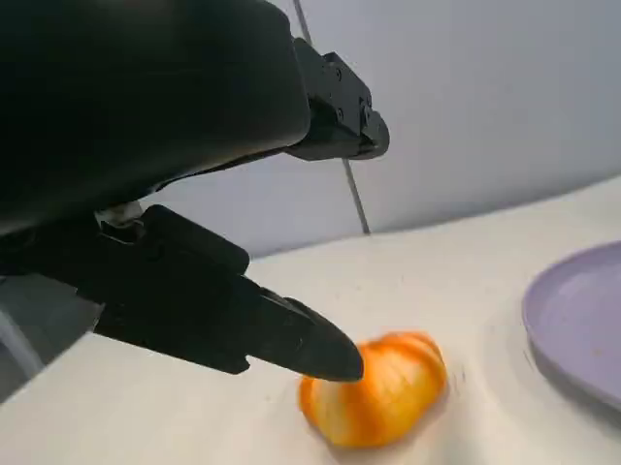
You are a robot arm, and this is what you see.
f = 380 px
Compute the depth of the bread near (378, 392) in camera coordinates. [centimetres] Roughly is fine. Around 24 centimetres
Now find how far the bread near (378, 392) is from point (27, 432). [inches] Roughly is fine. Around 15 inches
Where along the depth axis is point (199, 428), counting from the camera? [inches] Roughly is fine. Around 13 inches
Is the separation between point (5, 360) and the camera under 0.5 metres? Nope
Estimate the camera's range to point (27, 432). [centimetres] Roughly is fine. Around 39 centimetres
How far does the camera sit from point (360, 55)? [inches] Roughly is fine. Around 21 inches
